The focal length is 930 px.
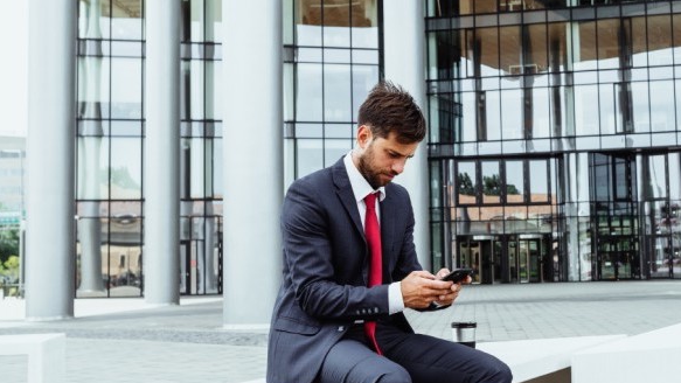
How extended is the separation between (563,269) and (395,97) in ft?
121

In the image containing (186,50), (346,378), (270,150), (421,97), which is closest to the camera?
(346,378)

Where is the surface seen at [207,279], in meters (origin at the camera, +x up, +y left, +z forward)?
(-3.33, 5.02, 35.43)

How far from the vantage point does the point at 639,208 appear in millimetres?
38442

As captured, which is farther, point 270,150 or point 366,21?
point 366,21

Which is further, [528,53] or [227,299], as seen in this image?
[528,53]

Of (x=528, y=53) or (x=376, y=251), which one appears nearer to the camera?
(x=376, y=251)

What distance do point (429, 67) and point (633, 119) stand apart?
8.94 metres

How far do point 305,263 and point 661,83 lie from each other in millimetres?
36951

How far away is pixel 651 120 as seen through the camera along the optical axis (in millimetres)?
37661

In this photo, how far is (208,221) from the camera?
116ft

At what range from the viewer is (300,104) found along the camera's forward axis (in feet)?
121

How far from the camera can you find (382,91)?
11.9 feet

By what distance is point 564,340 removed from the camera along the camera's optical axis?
18.2 ft

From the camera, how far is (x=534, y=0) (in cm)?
3985

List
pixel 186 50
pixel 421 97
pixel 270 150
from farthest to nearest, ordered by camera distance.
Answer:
pixel 186 50 > pixel 421 97 > pixel 270 150

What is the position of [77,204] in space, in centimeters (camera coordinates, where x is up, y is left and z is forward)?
(-50, 970, 3486)

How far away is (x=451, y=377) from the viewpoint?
12.1 ft

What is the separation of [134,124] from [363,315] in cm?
3292

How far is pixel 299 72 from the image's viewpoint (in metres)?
36.7

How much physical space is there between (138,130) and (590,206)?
18.6m

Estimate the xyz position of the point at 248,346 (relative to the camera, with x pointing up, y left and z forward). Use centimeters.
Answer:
(-207, 123, 1253)

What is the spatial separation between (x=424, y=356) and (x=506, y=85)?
36.6m
